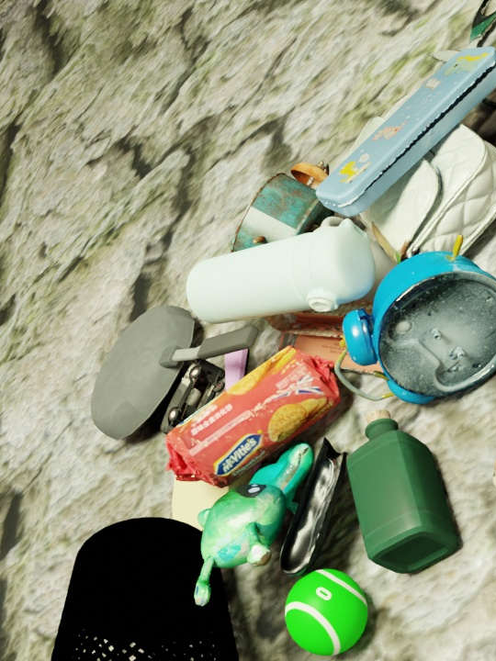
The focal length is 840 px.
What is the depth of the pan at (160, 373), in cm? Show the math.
Edge pixels: (190, 313), (106, 435)
Physical span across the view ≈ 16.5 cm
Span in the image = sqrt((190 - 106)^2 + (435 - 313)^2) = 148 px
Depth = focal length * physical span / span in the image = 840 * 16.5 / 148 = 93.6 cm
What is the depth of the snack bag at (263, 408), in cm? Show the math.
Edge pixels: (176, 477), (331, 363)
Physical span across the view ≈ 17.9 cm
Span in the image = sqrt((331 - 176)^2 + (477 - 363)^2) = 192 px
Depth = focal length * physical span / span in the image = 840 * 17.9 / 192 = 78.3 cm
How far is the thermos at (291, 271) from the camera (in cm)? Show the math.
Edge pixels: (188, 308), (373, 254)
Physical span across the view ≈ 17.3 cm
Span in the image = sqrt((373 - 188)^2 + (308 - 254)^2) = 193 px
Depth = focal length * physical span / span in the image = 840 * 17.3 / 193 = 75.3 cm
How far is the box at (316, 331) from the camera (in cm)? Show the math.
Edge pixels: (265, 318), (381, 370)
Physical span across the view ≈ 12.3 cm
Span in the image = sqrt((381 - 265)^2 + (370 - 318)^2) = 127 px
Depth = focal length * physical span / span in the image = 840 * 12.3 / 127 = 81.4 cm
